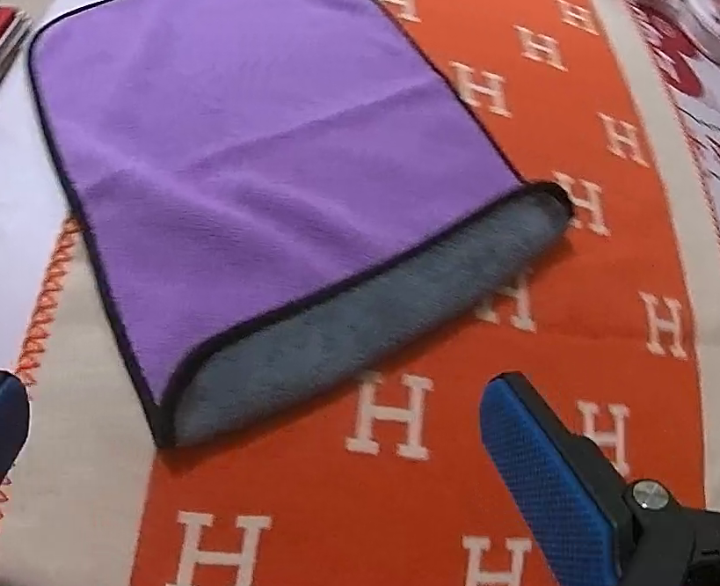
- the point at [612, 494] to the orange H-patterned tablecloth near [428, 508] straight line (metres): 0.214
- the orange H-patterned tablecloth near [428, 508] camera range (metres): 0.276
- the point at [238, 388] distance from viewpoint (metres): 0.254
